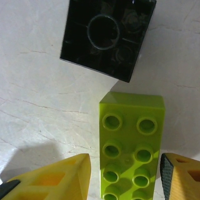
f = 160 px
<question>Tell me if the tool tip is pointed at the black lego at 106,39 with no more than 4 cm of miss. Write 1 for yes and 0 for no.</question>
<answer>0</answer>
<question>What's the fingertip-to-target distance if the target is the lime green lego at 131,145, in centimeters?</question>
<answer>About 1.7 cm from the lime green lego at 131,145.</answer>
